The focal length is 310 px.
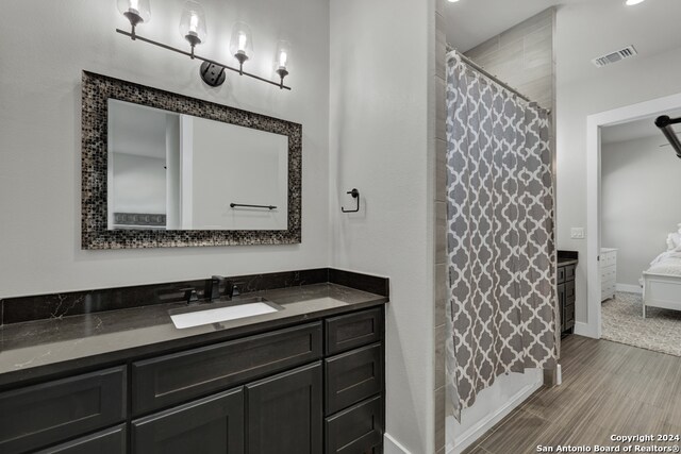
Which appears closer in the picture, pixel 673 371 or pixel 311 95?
pixel 311 95

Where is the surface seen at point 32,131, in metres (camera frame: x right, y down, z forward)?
(-1.28, -0.40, 1.27)

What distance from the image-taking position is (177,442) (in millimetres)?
1086

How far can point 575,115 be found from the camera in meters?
3.61

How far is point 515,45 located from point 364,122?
1.92 metres

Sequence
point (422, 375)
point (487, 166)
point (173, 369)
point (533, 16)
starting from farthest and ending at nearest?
1. point (533, 16)
2. point (487, 166)
3. point (422, 375)
4. point (173, 369)

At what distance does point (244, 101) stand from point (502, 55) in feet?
8.01

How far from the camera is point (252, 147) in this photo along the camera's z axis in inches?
72.0

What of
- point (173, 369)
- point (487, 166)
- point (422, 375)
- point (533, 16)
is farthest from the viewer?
point (533, 16)

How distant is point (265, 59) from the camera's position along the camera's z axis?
1.87 meters

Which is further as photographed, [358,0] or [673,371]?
[673,371]

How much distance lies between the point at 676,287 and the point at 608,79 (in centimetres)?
276

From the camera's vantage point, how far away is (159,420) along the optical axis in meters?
1.05

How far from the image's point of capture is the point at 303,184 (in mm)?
2043

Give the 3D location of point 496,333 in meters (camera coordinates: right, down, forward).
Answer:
(0.96, 0.66, 1.88)

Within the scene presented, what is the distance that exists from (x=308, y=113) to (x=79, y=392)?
5.88ft

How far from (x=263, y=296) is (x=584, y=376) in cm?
273

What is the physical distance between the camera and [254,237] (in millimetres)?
1847

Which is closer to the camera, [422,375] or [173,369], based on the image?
[173,369]

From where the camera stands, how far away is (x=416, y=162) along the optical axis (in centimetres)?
152

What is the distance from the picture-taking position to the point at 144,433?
1.02 metres

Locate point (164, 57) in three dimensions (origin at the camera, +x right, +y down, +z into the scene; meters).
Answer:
(-0.89, -0.86, 1.55)

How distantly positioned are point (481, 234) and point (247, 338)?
136 centimetres
